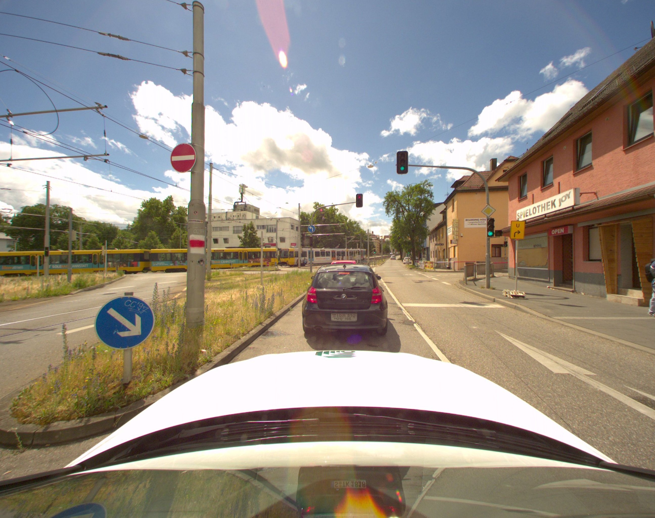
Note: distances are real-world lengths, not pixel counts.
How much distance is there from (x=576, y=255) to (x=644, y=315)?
4.65 m

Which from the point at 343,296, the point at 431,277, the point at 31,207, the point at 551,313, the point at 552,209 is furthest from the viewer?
the point at 31,207

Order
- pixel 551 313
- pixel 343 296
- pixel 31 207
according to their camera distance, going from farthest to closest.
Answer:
pixel 31 207 → pixel 551 313 → pixel 343 296

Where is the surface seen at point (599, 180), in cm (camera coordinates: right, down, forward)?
(949, -269, 869)

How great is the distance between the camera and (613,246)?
809cm

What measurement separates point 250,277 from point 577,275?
1857cm

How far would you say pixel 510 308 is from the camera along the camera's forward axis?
7.22 metres

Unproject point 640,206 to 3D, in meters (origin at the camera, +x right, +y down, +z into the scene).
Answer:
(8.71, -1.42, 6.93)

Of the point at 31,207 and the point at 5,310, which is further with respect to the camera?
the point at 31,207

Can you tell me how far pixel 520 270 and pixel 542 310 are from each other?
8.98 metres

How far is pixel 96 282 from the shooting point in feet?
46.1

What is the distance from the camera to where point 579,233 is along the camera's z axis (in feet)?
31.5

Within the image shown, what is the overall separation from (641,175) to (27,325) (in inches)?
670

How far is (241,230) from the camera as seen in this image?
7302 cm

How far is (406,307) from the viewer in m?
7.54

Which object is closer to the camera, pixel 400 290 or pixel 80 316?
pixel 80 316

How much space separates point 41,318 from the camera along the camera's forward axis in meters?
6.69

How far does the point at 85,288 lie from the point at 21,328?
8931 millimetres

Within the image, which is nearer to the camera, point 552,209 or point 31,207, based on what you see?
point 552,209

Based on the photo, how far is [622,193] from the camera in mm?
7586

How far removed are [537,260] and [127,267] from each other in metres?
44.1

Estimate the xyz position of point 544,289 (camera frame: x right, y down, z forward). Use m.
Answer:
(9.22, 1.36, 10.62)

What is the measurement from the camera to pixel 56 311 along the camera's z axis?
7627mm
